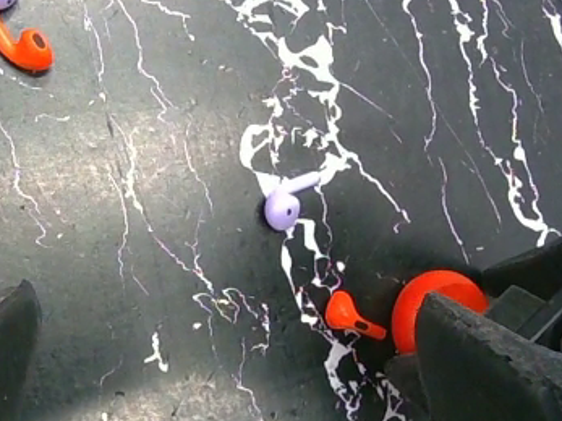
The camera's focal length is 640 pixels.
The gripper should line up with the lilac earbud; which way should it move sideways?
right
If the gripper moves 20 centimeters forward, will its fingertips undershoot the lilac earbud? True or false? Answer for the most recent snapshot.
false
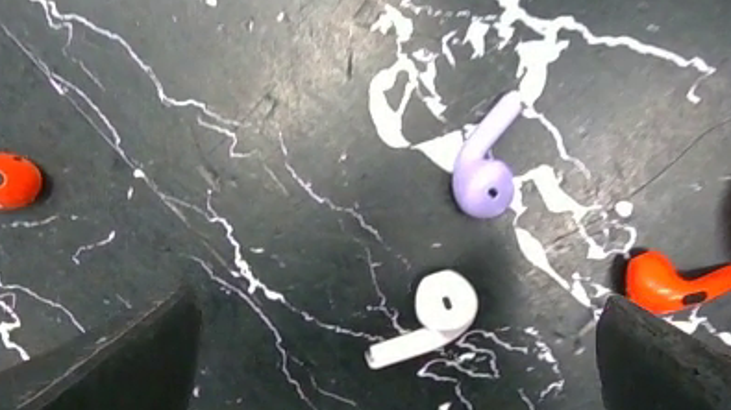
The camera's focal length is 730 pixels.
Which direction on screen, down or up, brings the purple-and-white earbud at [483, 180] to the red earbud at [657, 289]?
down
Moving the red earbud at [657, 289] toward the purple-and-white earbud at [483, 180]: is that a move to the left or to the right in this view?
left
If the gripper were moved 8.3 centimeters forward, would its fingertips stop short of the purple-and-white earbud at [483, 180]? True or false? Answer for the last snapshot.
false
